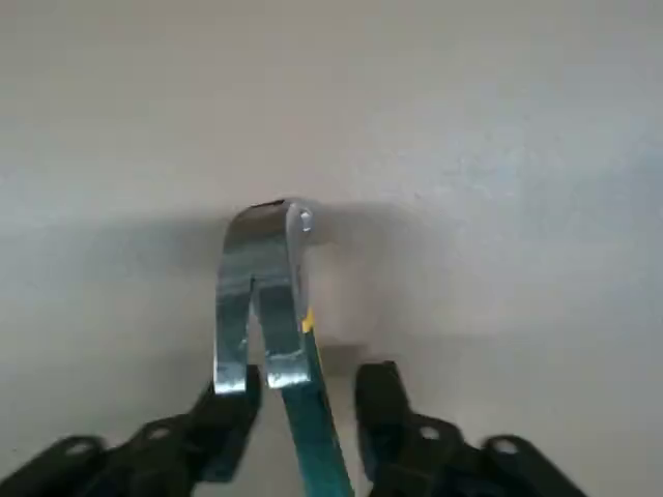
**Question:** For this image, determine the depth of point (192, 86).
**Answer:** approximately 185 mm

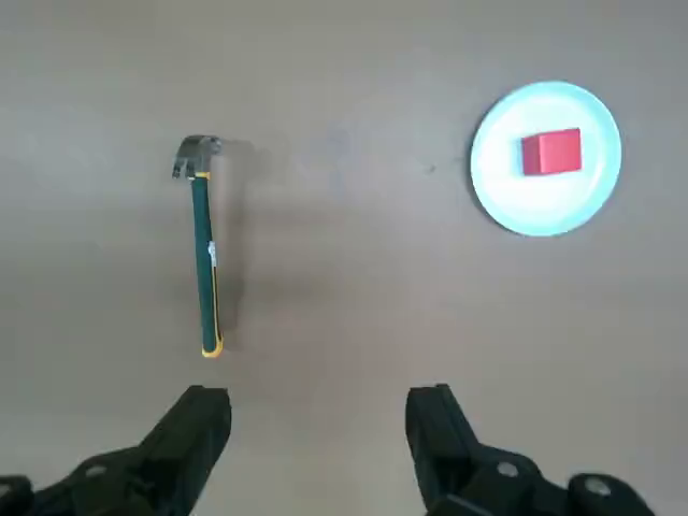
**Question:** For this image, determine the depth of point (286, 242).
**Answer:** approximately 544 mm

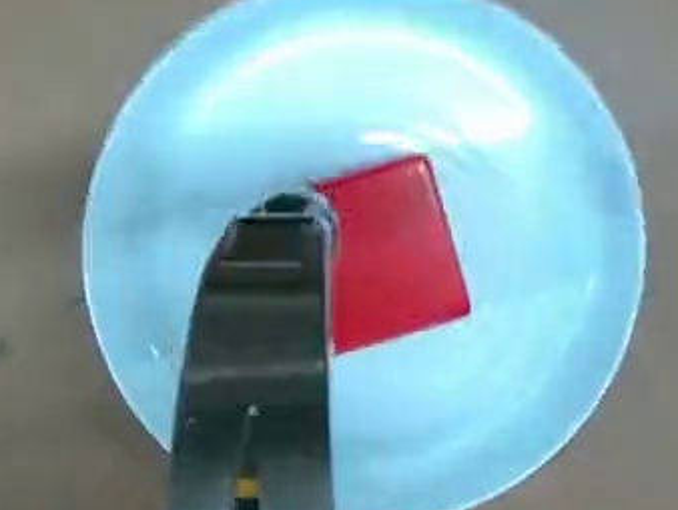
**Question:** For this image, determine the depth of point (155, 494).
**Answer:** approximately 285 mm

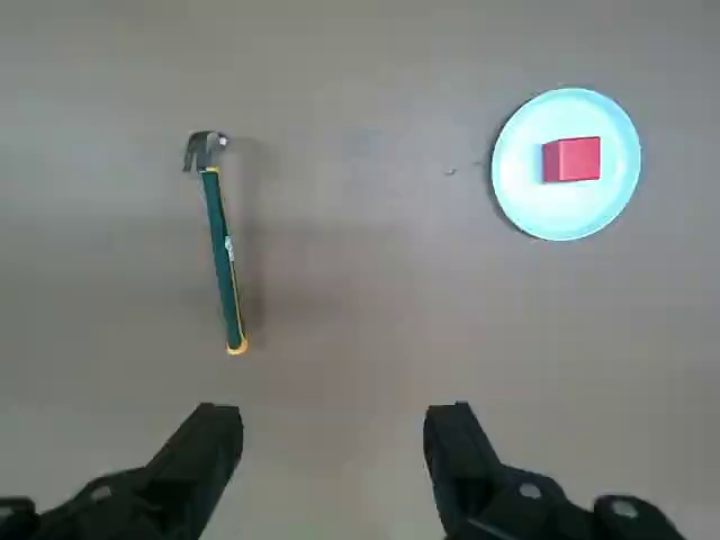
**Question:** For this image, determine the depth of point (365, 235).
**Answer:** approximately 568 mm

